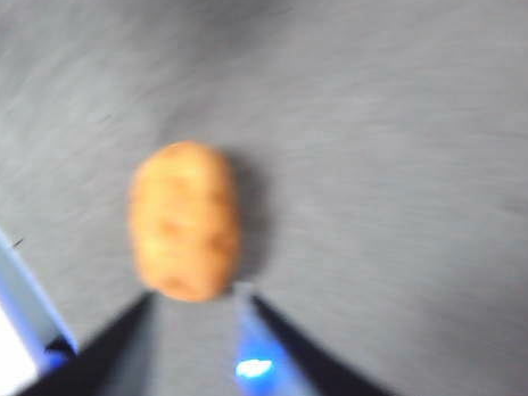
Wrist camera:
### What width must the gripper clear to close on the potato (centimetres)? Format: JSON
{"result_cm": 6.3}

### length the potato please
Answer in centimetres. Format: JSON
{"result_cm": 9.3}

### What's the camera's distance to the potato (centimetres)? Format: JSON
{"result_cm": 28.5}

